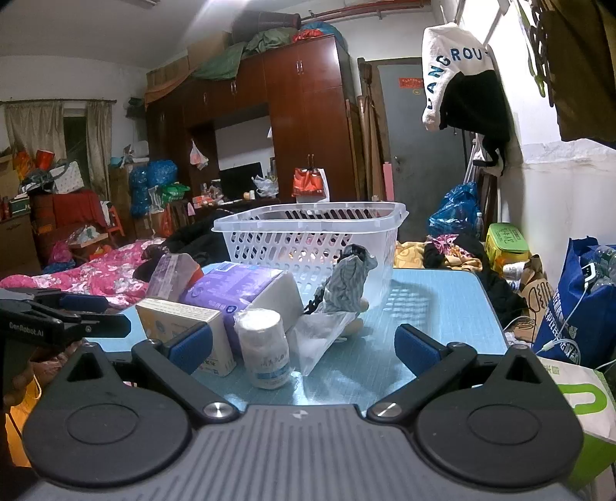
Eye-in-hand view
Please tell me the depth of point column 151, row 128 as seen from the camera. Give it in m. 3.159 metres.
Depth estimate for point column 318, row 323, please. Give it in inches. 10.6 inches.
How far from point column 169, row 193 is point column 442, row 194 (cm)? 291.7 centimetres.
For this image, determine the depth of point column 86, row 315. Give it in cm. 16.6 centimetres.
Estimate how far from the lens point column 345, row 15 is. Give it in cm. 231.9 centimetres.
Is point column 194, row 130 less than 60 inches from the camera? Nope.
